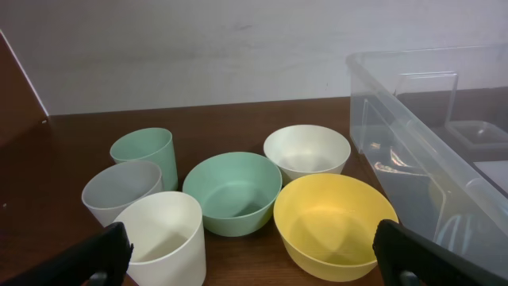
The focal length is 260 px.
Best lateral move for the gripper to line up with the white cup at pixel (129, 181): left.
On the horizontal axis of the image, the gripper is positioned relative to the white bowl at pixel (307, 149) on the left.
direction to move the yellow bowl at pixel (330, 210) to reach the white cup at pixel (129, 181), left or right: left
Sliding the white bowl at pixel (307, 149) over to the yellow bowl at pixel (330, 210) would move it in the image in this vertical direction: down.
